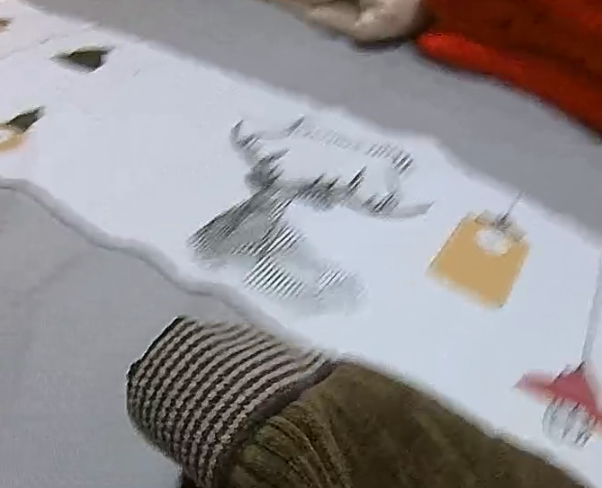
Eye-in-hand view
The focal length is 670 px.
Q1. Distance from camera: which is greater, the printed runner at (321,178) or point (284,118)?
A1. Point (284,118)

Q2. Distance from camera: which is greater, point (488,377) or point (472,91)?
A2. Point (472,91)

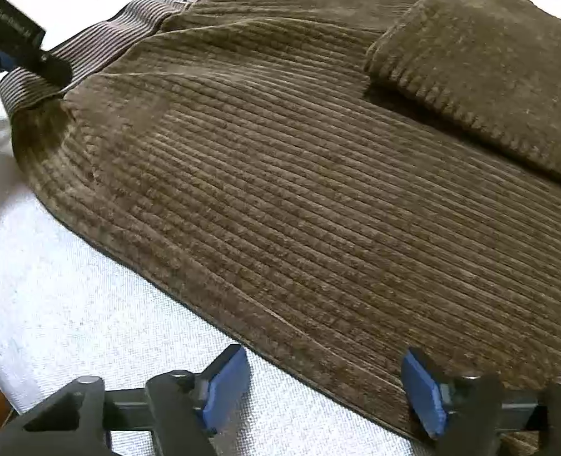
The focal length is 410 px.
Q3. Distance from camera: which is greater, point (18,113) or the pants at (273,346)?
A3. Point (18,113)

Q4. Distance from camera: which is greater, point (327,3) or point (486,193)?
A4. Point (327,3)

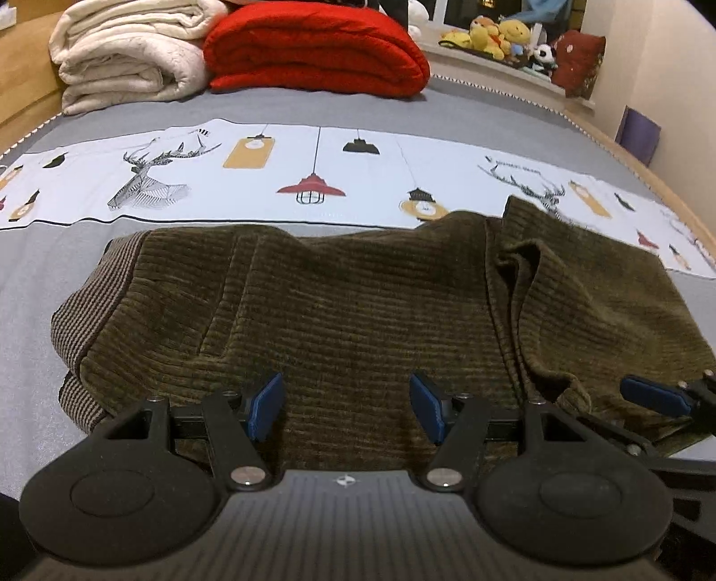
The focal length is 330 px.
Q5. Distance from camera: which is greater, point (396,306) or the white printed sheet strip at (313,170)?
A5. The white printed sheet strip at (313,170)

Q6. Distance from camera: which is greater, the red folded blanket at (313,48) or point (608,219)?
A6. The red folded blanket at (313,48)

